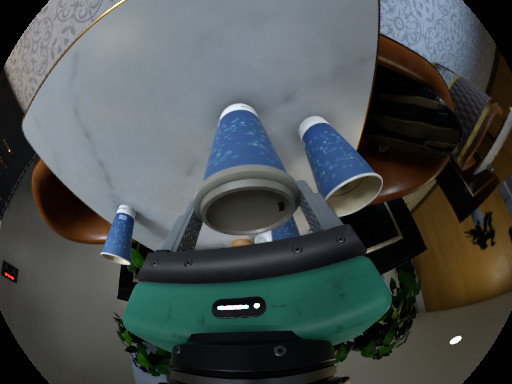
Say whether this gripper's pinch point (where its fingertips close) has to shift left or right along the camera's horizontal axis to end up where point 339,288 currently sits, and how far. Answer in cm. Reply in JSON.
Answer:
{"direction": "right", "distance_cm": 3.6}

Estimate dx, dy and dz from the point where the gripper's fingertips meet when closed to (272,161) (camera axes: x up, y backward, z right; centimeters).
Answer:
(3.0, 3.3, 2.0)

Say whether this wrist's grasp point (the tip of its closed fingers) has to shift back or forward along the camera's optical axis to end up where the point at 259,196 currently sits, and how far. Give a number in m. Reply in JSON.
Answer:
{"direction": "back", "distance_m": 0.039}

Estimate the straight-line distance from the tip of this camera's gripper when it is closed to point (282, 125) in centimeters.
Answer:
17.0

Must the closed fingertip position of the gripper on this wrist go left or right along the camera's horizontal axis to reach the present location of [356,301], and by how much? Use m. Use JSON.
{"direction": "right", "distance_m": 0.040}

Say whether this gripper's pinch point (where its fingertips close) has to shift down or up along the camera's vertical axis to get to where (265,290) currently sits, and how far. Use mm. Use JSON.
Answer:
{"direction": "down", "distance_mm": 29}

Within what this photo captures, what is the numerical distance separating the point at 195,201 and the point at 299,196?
8.4 centimetres

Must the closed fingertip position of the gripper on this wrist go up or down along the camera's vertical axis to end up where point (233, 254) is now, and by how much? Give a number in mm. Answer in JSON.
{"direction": "down", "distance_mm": 22}

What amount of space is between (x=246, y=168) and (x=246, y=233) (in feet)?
0.271

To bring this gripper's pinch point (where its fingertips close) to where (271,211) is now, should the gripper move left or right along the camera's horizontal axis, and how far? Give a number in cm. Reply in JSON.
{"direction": "right", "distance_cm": 2.1}

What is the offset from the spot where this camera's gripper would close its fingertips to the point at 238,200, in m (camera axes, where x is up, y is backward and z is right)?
(0.000, 0.038, -0.006)

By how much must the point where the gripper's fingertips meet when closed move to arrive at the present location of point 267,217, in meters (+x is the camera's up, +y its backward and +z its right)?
(-0.017, 0.012, 0.018)

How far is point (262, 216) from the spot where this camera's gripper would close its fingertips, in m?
0.025

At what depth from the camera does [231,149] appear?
0.135m

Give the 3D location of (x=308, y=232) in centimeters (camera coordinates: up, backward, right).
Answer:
(-16.9, -67.3, 21.9)

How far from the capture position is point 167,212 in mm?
438

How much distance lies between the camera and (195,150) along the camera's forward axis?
0.955 feet

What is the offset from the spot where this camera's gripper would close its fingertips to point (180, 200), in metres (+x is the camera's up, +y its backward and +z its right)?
(-0.015, -0.237, -0.184)

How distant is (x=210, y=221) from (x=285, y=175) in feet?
0.251

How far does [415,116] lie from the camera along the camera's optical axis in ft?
1.012
